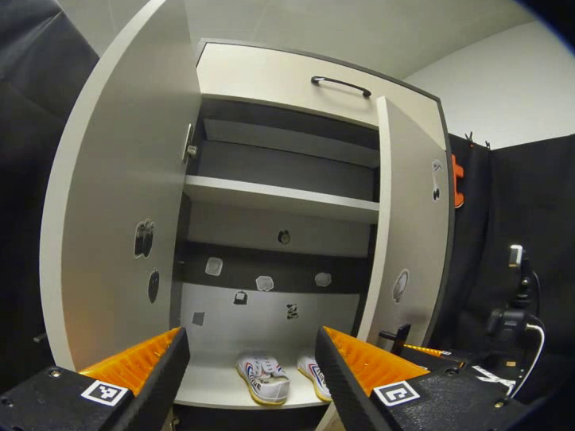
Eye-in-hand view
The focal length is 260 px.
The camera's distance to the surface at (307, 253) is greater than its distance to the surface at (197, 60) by 290 millimetres.
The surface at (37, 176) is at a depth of 408 millimetres.
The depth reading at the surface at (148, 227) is 218 millimetres.
